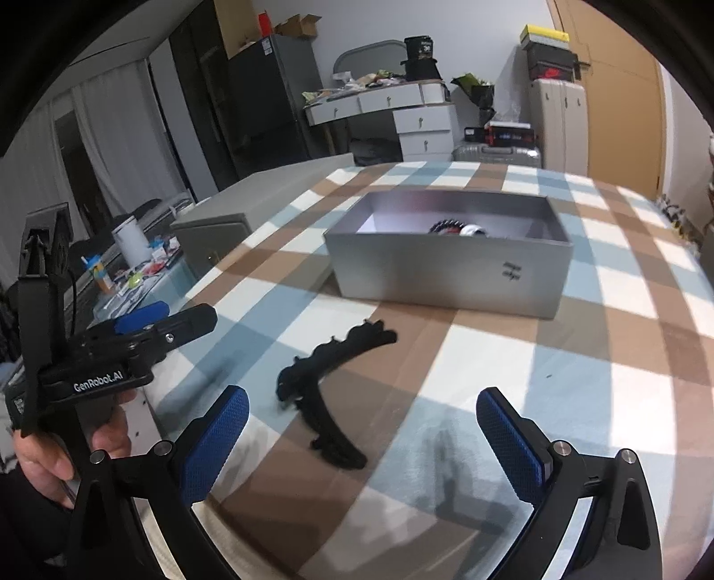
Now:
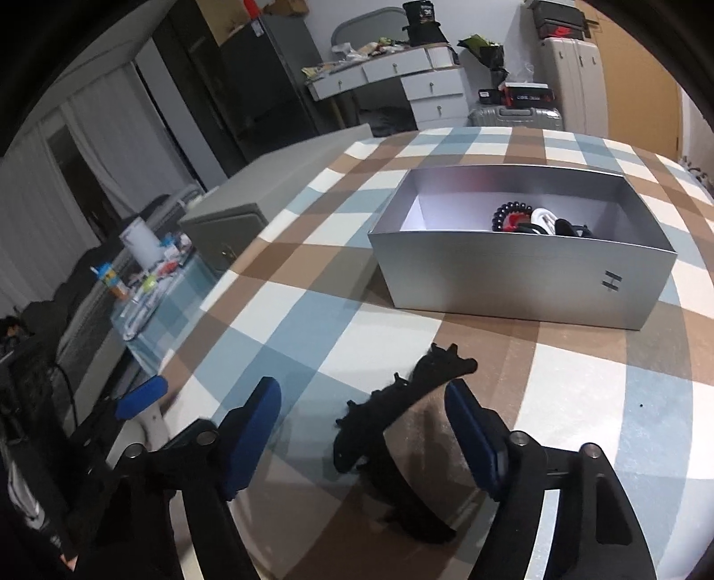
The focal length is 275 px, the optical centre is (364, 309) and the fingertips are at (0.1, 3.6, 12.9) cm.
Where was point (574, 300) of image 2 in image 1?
[485, 289]
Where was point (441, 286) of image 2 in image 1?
[379, 278]
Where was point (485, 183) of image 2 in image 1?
[427, 204]
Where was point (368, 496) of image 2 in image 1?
[301, 429]
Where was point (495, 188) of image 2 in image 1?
[436, 208]
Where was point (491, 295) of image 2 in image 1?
[419, 286]
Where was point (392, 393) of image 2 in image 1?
[326, 350]
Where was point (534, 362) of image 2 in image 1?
[447, 337]
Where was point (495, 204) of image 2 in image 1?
[433, 221]
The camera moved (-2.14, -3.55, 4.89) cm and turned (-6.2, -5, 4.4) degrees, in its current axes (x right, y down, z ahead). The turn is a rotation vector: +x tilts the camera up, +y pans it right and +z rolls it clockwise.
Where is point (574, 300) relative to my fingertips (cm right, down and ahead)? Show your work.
Same point in image 1: (485, 289)
Lens distortion: too large to triangulate
Estimated depth ≈ 12.3 cm
Right of the camera ≈ 12.0 cm
Down from the camera ≈ -0.5 cm
From the fingertips = (right, down, depth) − fingertips = (12.0, -0.5, 12.3) − (0.1, 3.6, 12.9) = (11.9, -4.1, -0.6) cm
Between the fingers? no
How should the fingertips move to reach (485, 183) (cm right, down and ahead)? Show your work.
Same point in image 1: (427, 204)
Lens distortion: too large to triangulate
Estimated depth ≈ 18.4 cm
Right of the camera ≈ 9.5 cm
Down from the camera ≈ -9.9 cm
From the fingertips = (right, down, depth) − fingertips = (9.5, -9.9, 18.4) − (0.1, 3.6, 12.9) = (9.4, -13.5, 5.5) cm
Between the fingers? no
